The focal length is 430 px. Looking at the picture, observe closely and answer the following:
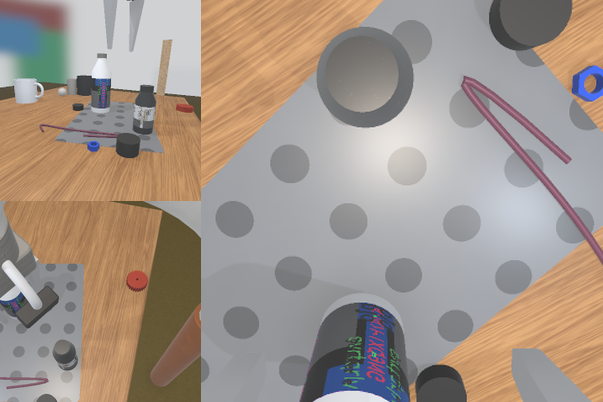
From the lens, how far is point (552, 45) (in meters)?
0.279

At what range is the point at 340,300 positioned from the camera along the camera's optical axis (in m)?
0.309

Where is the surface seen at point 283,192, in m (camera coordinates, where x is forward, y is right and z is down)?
(0.293, -0.082, -0.006)

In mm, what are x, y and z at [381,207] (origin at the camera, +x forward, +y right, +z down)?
(299, -15, 4)

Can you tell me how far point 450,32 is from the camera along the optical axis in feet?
0.900

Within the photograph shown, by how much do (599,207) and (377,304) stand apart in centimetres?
16.9

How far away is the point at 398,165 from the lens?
0.960 ft

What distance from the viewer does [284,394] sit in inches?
12.98

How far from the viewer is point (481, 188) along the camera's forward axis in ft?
0.980

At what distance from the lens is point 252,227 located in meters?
0.298

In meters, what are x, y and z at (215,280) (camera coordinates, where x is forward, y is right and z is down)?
(0.306, -0.136, 0.058)

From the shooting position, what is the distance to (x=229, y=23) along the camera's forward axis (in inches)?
10.51

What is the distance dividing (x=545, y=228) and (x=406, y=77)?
0.166 metres

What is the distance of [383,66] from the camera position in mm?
174
